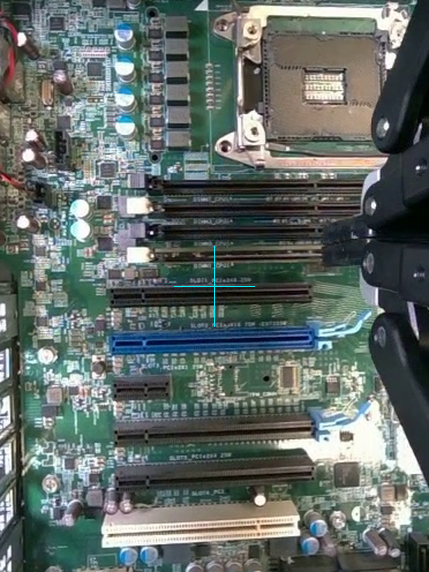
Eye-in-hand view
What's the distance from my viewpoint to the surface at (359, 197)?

0.210 m

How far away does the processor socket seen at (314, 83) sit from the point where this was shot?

0.211 m

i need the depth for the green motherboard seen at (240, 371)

0.213 m

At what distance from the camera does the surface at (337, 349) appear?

0.216 m

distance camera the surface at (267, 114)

0.209 m

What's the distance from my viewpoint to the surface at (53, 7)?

0.204 m

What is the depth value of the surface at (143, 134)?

0.207 m

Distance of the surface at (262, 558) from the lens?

0.212 m

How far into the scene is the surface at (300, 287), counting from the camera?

0.208 m

